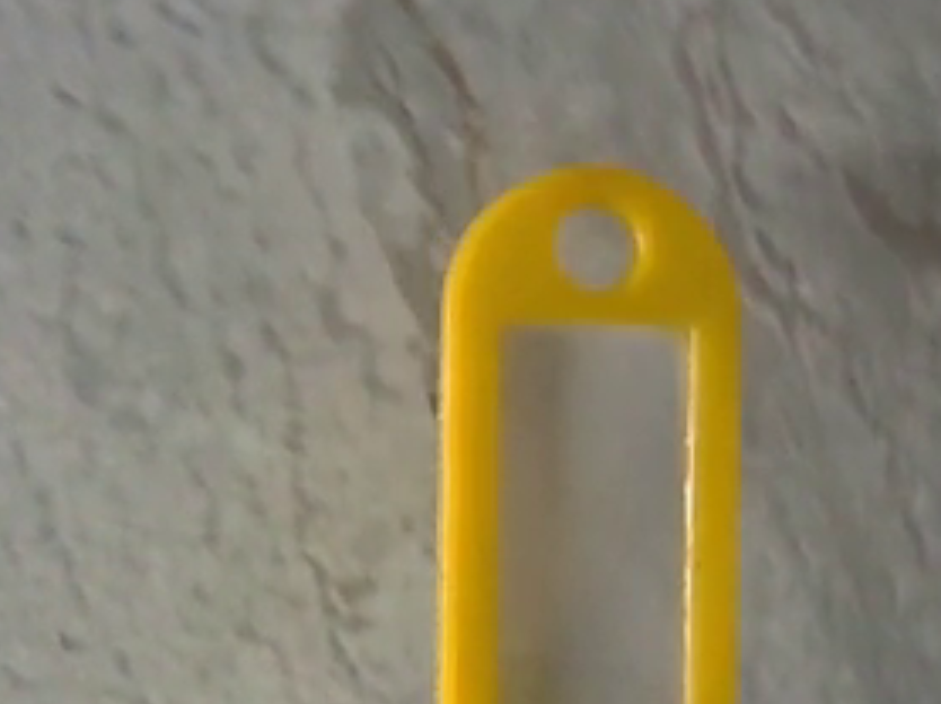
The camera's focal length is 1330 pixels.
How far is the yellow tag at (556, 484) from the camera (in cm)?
9.9
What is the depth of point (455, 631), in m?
0.099
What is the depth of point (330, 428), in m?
0.110
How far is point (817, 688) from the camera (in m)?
0.123
